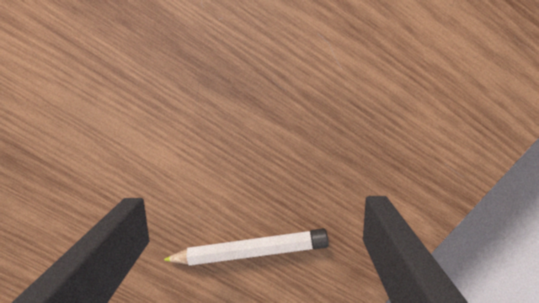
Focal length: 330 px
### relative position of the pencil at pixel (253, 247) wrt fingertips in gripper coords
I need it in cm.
0.4 centimeters to the left; 4.1 centimeters down; 4.4 centimeters forward

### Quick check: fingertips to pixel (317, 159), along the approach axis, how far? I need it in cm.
5.5 centimeters

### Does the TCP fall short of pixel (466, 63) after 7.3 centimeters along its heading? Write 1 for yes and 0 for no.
0

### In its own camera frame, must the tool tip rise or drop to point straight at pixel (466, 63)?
up

